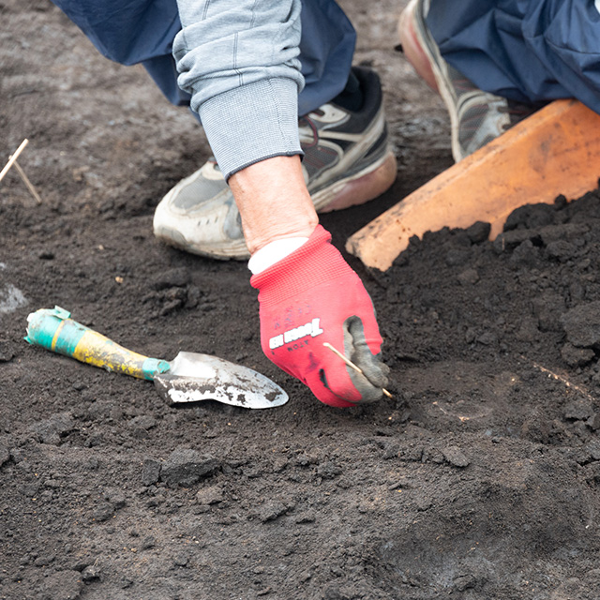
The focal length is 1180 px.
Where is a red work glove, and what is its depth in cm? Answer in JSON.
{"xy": [320, 319], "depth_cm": 108.9}
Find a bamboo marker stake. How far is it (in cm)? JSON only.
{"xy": [352, 365], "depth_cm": 107.7}
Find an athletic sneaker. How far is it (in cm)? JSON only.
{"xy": [325, 172], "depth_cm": 148.3}
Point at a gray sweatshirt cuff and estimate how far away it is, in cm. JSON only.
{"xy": [252, 124], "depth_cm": 108.9}
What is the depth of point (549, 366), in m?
1.196
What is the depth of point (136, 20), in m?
1.274
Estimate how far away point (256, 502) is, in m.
1.029
